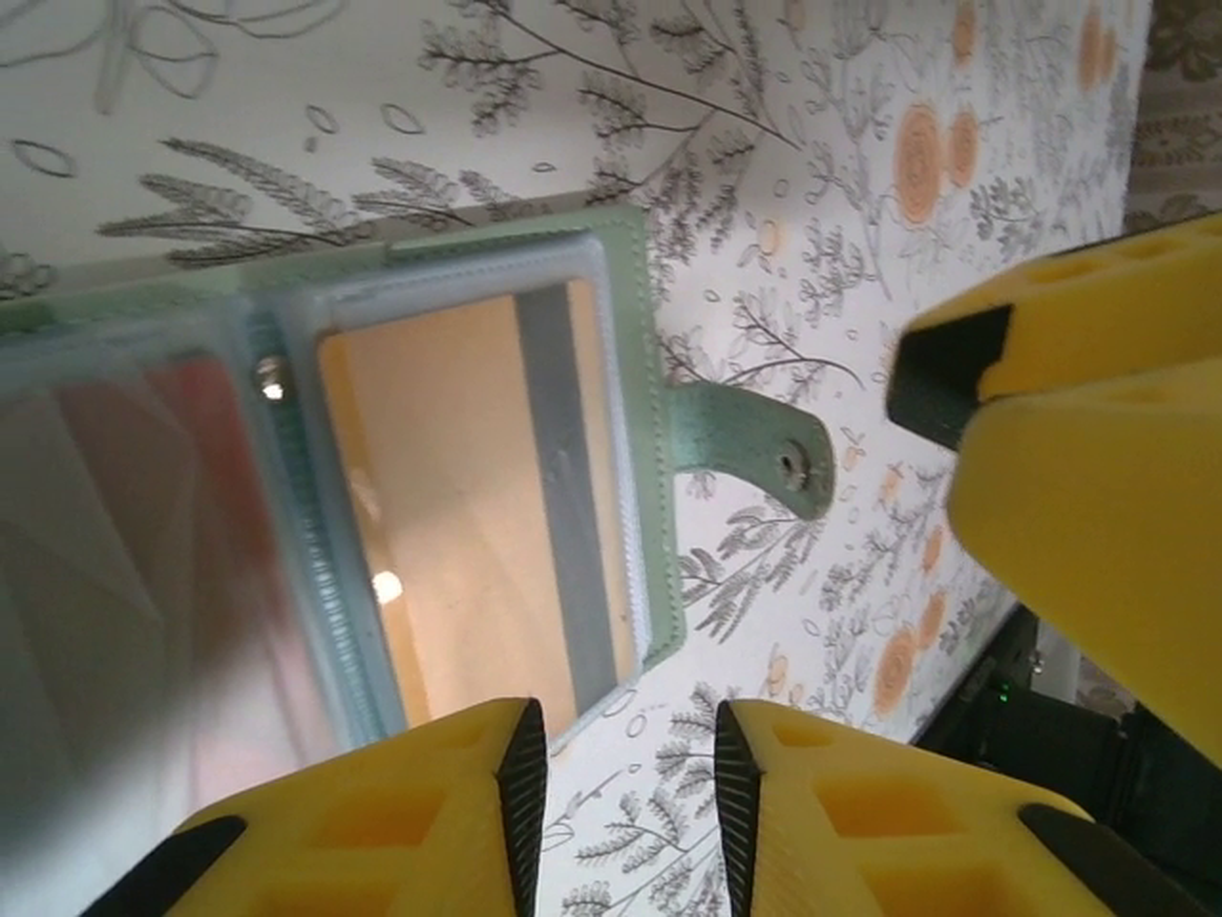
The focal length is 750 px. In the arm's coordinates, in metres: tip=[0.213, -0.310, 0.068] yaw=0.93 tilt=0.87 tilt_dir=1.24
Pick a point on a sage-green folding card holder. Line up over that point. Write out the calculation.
Sage-green folding card holder: pixel (461, 425)
Going straight down, the gripper lands at: (426, 632)
Offset right in the picture ≈ 0.010 m
Offset up in the picture ≈ 0.034 m
Picture right, in the arm's axes = (cos(yaw), sin(yaw)) = (cos(0.93), sin(0.93)) = (0.598, 0.802)
Picture up, in the arm's axes = (-sin(yaw), cos(yaw)) = (-0.802, 0.598)
Move = offset right × picture right + offset up × picture up = 0.010 × (0.598, 0.802) + 0.034 × (-0.802, 0.598) = (-0.021, 0.028) m
Target = tip + move = (0.213, -0.310) + (-0.021, 0.028) = (0.192, -0.282) m
Length of the move = √((-0.021)² + 0.028²) = 0.035 m
Lined up to begin with (within 0.02 m)? 0.035 ≥ 0.02, so no
